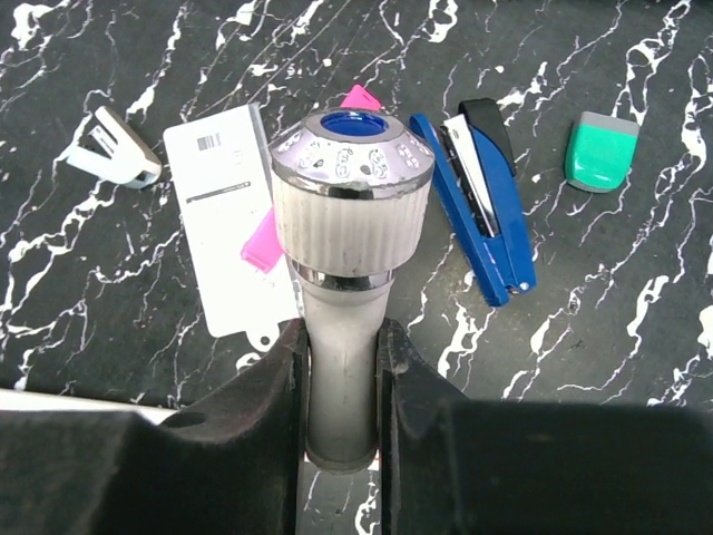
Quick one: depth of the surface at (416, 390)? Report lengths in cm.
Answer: 8.8 centimetres
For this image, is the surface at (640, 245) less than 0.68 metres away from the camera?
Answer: Yes
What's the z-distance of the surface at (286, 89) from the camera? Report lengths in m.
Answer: 0.389 metres
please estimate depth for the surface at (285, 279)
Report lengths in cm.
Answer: 38.0 centimetres
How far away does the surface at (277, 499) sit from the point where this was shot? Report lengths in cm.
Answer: 9.0 centimetres
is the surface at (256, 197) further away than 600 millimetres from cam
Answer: No
